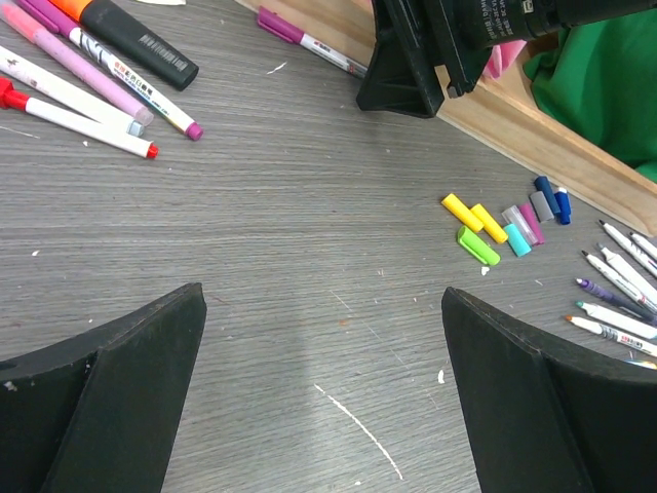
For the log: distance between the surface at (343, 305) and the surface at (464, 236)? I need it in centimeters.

Looks like 13.0 centimeters.

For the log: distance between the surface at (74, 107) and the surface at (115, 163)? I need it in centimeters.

Looks like 4.0 centimeters.

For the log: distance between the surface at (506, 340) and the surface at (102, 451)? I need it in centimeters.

Looks like 9.2 centimeters.

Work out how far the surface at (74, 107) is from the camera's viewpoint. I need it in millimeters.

About 237 millimeters.

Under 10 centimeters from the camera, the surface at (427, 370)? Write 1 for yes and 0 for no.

0

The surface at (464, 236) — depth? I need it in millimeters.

That's 334 millimeters.

